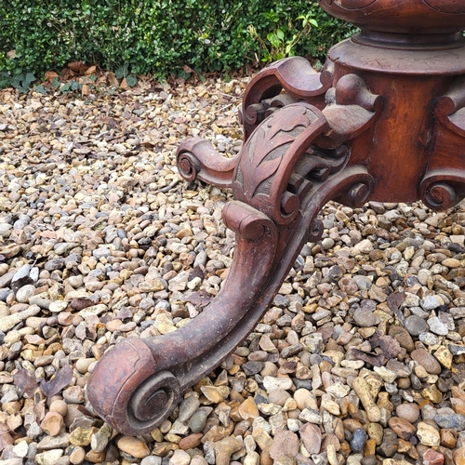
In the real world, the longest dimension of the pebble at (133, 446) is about 4 centimetres.
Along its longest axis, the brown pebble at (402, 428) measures 3 centimetres.
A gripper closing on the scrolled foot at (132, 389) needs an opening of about 9 centimetres.
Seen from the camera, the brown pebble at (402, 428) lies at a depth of 101 centimetres.
